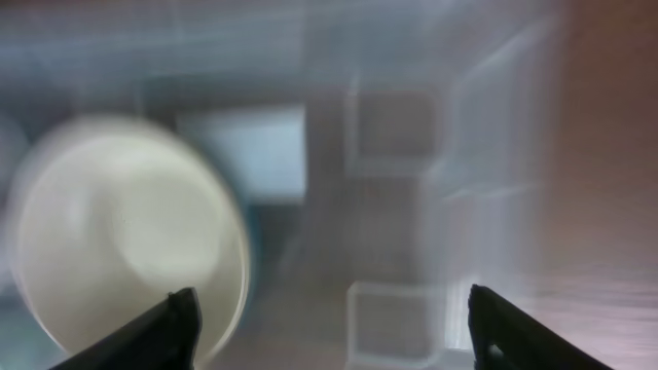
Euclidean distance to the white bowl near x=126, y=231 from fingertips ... 11.1 in.
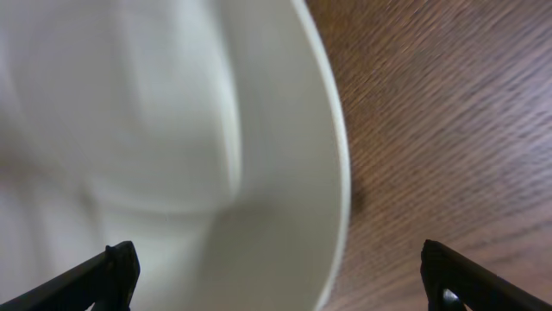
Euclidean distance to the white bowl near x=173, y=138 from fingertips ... 2.7 in.
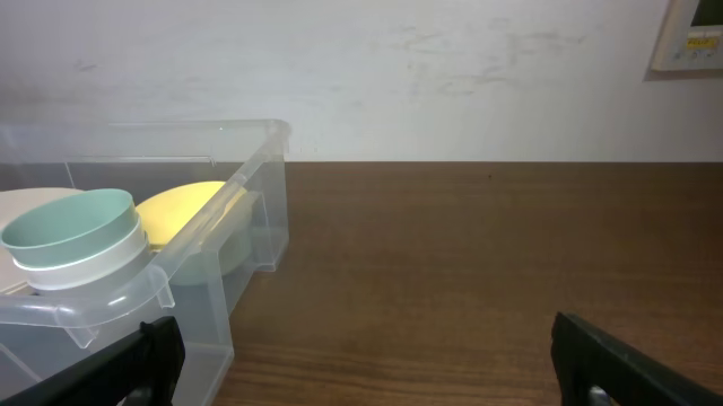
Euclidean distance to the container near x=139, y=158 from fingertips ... 16.7 in.
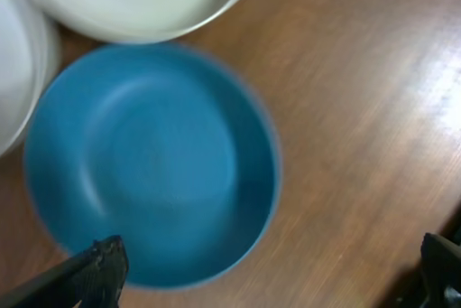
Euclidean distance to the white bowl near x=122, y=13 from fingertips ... 10.1 in.
